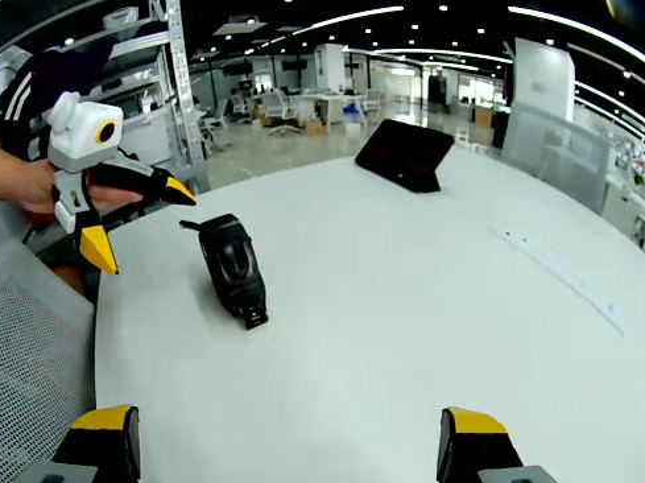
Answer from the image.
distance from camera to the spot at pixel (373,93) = 492.1cm
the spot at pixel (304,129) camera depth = 429.3cm
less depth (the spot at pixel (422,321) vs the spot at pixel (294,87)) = The spot at pixel (422,321)
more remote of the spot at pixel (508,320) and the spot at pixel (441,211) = The spot at pixel (441,211)
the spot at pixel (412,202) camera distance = 47.7cm
